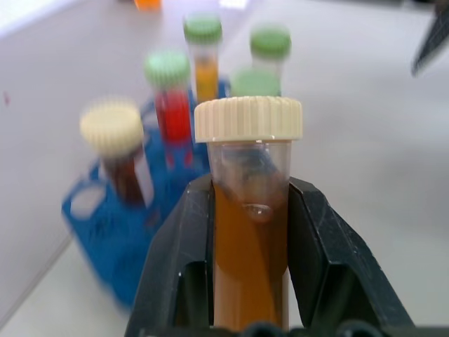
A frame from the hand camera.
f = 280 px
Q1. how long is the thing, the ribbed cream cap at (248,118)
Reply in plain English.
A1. About 1.3 inches, I think.

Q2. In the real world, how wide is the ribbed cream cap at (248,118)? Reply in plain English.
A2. I'd put it at 0.5 inches.

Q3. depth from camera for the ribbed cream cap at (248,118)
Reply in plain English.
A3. Close to 3.0 inches.

